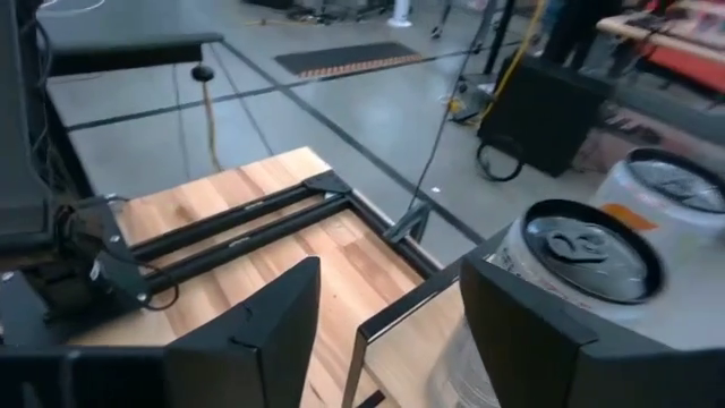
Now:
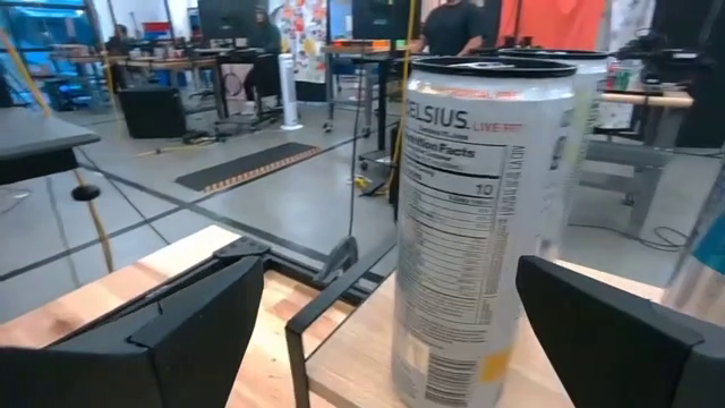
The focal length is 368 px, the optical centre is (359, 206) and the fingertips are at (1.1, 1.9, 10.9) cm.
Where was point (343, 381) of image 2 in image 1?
[388, 373]
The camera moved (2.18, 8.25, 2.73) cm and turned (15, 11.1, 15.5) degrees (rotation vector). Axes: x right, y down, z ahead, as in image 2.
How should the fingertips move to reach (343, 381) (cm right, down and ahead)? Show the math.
Same point in image 1: (388, 373)
Lens distortion: small
Corrected for the turn = (388, 373) rotated by (-15, -11.1, -15.5) degrees = (381, 498)
Disparity in y = 498 − 381 = 117 px
Pixels from centre = 498 − 206 = 292 px
Depth = (focal length × move down − pixels from centre × move ahead) / disparity = (368 × 8.25 − 292 × 2.73) / 117 = (3036 − 797.16) / 117 = 2238.84 / 117 = 19.1 cm
Right of the camera = (x − centre x) × depth / focal length = (343 − 359) × 19.1 / 368 = -0.8 cm
Down from the camera = (y − centre y) × depth / focal length = (381 − 206) × 19.1 / 368 = 9.1 cm
From the fingertips = (right, down, depth) − fingertips = (-0.8, 9.1, 19.1) − (1.1, 1.9, 10.9) = (-1.9, 7.2, 8.2) cm
Would closing now pinch that exact spot? no
